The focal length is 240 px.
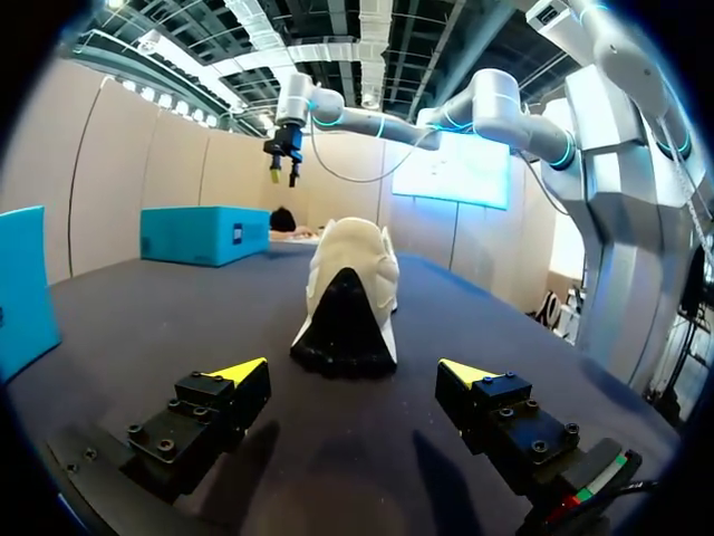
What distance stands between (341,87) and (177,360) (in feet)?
19.77

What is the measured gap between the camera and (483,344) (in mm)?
246

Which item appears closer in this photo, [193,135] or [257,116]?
[193,135]

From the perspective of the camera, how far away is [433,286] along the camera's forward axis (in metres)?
0.53

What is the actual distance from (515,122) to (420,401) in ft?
1.84

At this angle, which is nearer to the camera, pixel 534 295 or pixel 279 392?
pixel 279 392

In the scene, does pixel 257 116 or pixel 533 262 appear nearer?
pixel 533 262

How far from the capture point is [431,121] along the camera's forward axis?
26.89 inches

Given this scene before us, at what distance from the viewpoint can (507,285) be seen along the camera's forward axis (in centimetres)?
225.2

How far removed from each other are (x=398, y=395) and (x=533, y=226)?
289.4 centimetres

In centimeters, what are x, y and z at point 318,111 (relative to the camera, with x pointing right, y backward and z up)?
(-11.4, -60.4, 50.5)

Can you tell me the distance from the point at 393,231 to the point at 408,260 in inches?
58.39

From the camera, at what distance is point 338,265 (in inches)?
6.71

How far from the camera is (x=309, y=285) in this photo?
0.20 m

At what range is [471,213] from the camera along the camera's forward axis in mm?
2098

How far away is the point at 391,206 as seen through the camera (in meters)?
2.25

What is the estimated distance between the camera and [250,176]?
2.48 metres

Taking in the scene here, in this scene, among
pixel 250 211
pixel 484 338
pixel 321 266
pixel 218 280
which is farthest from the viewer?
pixel 250 211

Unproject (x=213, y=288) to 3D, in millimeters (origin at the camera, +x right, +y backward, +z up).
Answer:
(-235, -341, -25)

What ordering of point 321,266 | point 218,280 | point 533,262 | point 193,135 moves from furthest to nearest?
point 533,262, point 193,135, point 218,280, point 321,266

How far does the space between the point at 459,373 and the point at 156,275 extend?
52.4 centimetres

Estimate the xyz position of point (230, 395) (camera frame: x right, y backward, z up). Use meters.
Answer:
(-0.044, -0.067, -0.044)

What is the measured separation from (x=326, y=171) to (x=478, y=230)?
1.67 m
